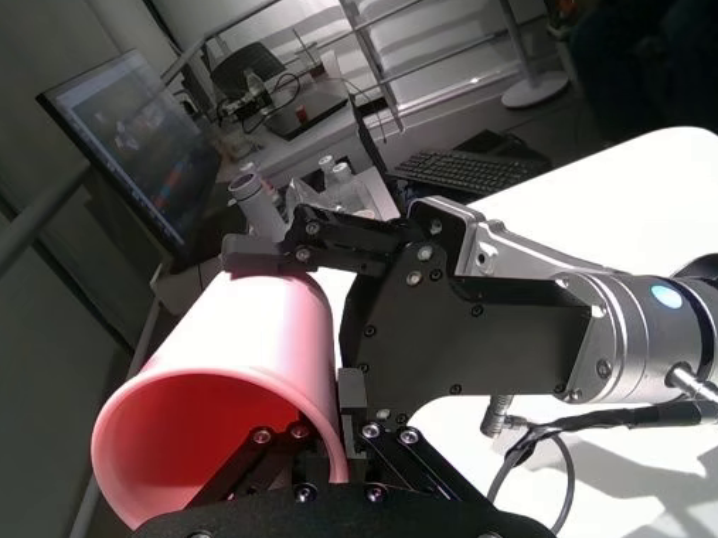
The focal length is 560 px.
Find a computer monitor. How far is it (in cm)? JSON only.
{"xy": [129, 160], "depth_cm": 101.5}
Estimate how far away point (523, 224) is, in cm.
65.4
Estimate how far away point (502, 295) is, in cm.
21.4
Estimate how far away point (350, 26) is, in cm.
310.9
